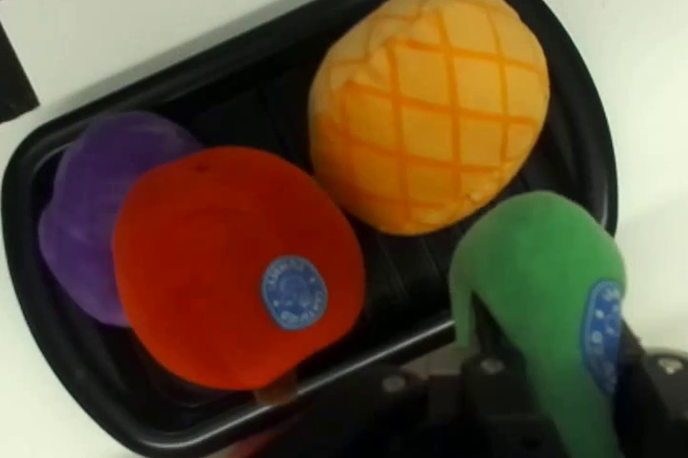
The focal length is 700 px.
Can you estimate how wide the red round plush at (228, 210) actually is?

7.1 cm

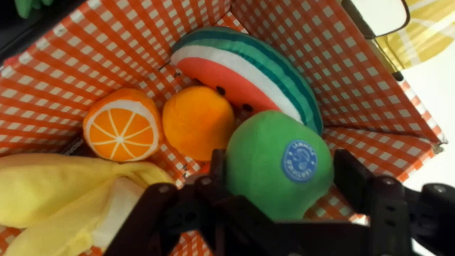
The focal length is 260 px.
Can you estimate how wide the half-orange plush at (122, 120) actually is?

5.3 cm

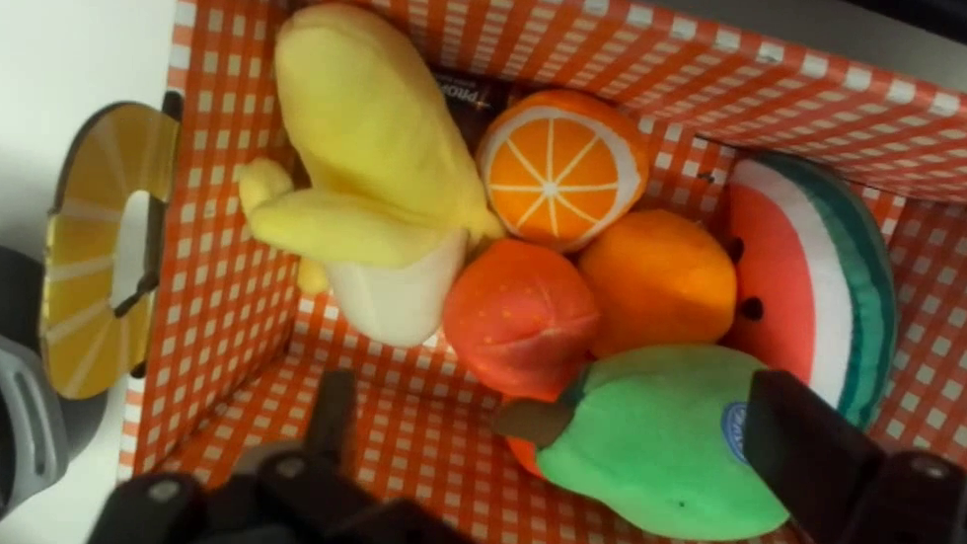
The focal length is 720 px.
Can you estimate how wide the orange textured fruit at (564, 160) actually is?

5.0 cm

